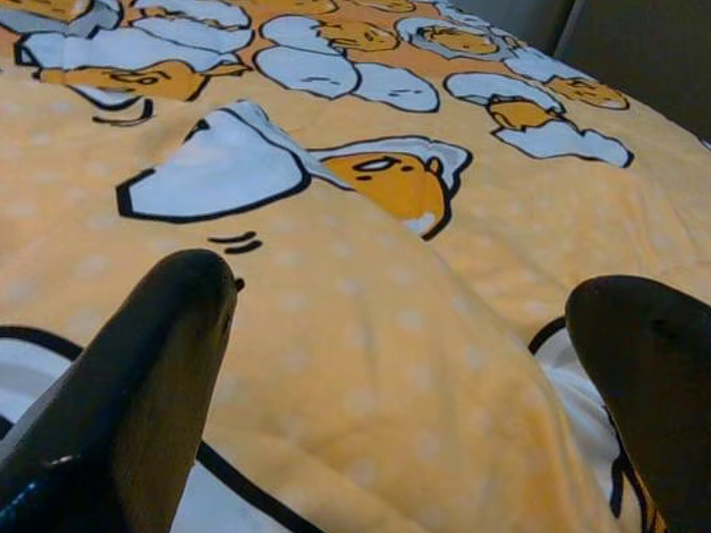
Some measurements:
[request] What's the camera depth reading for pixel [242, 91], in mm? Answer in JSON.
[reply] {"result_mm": 474}
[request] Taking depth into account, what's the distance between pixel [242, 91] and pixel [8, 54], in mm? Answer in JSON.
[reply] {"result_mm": 186}
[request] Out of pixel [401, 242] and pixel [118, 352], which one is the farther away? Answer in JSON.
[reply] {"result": "pixel [401, 242]"}
